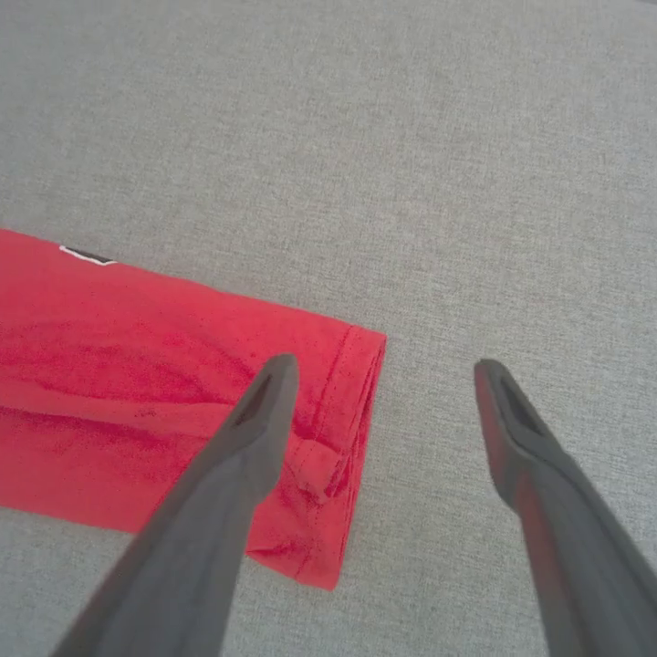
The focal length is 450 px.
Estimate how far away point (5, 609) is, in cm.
19.9
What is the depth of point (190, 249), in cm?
23.4
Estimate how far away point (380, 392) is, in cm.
21.2
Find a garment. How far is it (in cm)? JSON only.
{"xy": [22, 372], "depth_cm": 21.5}
